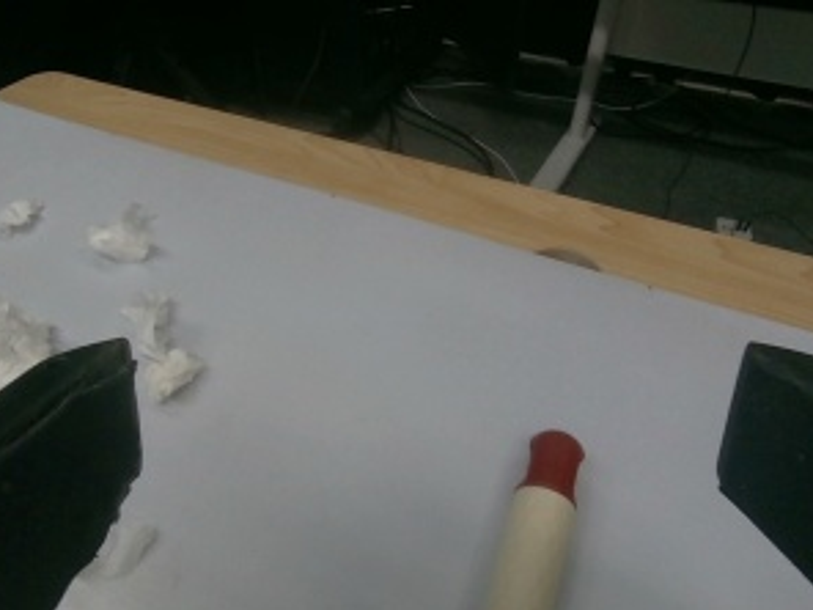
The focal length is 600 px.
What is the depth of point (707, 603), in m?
0.213
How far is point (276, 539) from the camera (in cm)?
23.2
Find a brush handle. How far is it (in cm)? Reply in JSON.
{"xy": [534, 548], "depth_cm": 20.7}
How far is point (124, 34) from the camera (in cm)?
138.2
